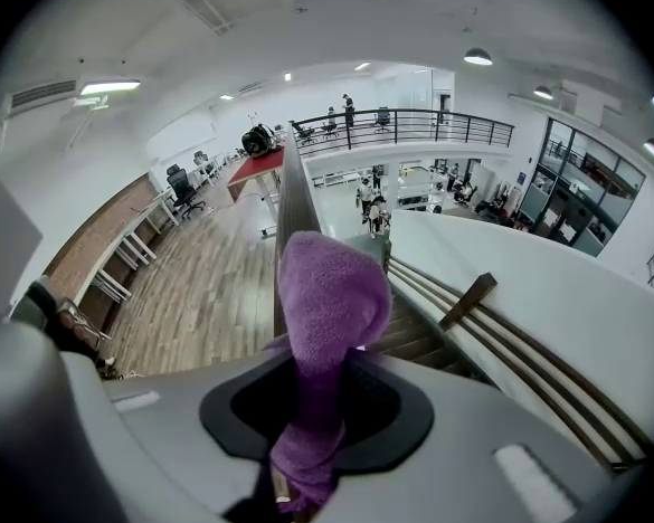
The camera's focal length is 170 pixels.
How much distance separates the camera from the brown post @ [468, 300]? Give it in m. Number only. -> 1.42
Is the surface at [242, 215] out past 5 metres from the camera? -> nope
What distance separates the surface at [201, 287] from the camera? Give it in m. Number only. -> 1.62
Of the surface at [427, 329] and the surface at [378, 154], which is a longer way from the camera? -> surface at [378, 154]
For the surface at [461, 343] and the surface at [455, 168], which is farther from the camera? -> surface at [455, 168]
